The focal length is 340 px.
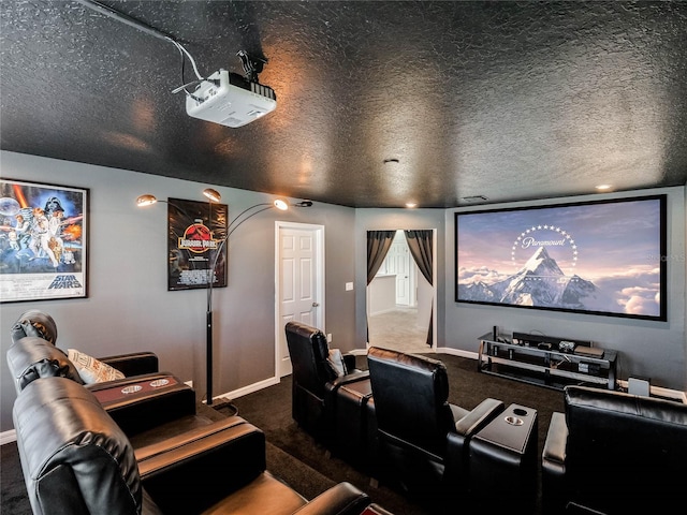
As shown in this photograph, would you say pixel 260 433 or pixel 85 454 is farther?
pixel 260 433

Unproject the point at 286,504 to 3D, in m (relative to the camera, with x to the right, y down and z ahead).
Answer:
(-0.25, 1.09, 1.50)

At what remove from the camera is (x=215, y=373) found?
3924mm

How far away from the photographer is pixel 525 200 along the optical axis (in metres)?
4.92

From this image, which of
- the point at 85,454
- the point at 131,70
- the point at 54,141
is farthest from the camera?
the point at 54,141

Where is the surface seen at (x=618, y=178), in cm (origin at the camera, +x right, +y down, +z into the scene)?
(288, -83, 359)

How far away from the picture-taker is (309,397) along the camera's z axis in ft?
10.2

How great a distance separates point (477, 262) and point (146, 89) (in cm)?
495

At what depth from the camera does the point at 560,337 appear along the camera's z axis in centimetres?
473

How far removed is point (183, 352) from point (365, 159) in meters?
2.77

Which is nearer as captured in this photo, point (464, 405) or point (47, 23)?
point (47, 23)

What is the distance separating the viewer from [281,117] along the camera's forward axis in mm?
2018

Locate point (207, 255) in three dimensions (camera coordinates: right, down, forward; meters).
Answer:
(-1.53, -0.02, 3.86)

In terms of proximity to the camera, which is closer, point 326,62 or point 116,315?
point 326,62

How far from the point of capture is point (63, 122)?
2.09 m

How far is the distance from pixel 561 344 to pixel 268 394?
12.3ft

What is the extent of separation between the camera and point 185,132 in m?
2.26

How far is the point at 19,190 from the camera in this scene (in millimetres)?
2688

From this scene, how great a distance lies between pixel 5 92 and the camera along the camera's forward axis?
5.52 feet

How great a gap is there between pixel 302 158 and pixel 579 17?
207 centimetres

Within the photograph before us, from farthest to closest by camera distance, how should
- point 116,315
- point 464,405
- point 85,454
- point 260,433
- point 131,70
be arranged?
point 464,405, point 116,315, point 260,433, point 131,70, point 85,454

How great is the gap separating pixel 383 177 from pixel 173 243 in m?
2.30

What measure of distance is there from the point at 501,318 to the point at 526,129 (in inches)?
148
